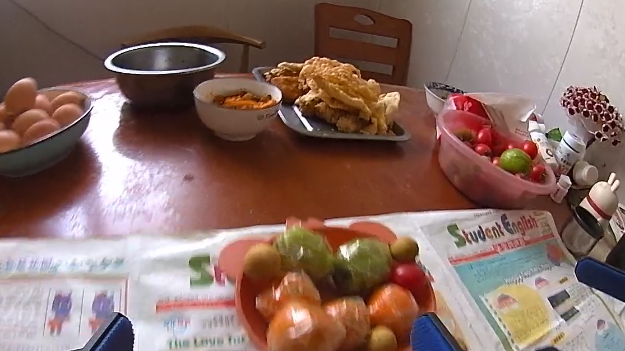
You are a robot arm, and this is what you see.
(1) Exceeds 0.053 metres in width: the white bowl at (235, 125)? Reply YES or NO.
Solution: YES
(2) Which has the lower depth value, the small kiwi-like fruit at (263, 264) or the steel bowl at (157, 75)?
Solution: the small kiwi-like fruit
(3) need width of the small kiwi-like fruit at (263, 264)
Solution: 0.026 metres
